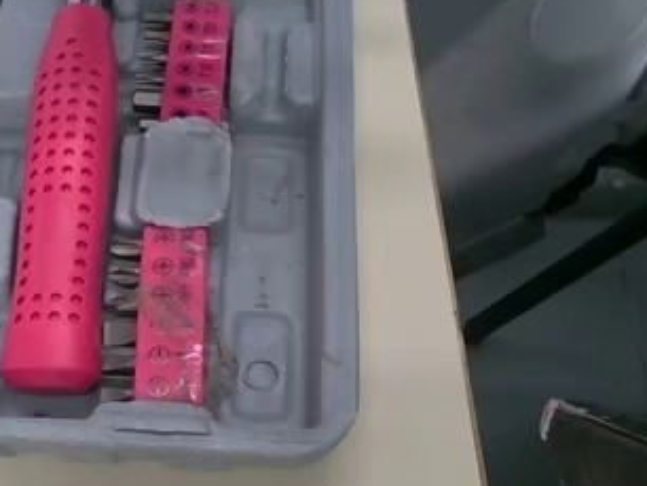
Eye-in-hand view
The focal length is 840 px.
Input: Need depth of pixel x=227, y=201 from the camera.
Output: approximately 20.7 centimeters
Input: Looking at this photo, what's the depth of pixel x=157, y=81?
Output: approximately 23.1 centimeters
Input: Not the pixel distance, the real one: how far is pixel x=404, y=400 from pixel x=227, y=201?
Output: approximately 6.5 centimeters
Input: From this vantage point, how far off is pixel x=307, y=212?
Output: approximately 22.1 centimeters
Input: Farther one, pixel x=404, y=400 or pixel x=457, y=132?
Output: pixel x=457, y=132
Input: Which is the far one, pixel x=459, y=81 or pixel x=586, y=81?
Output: pixel x=459, y=81
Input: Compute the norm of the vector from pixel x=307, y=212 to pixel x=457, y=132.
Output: approximately 20.8 centimeters
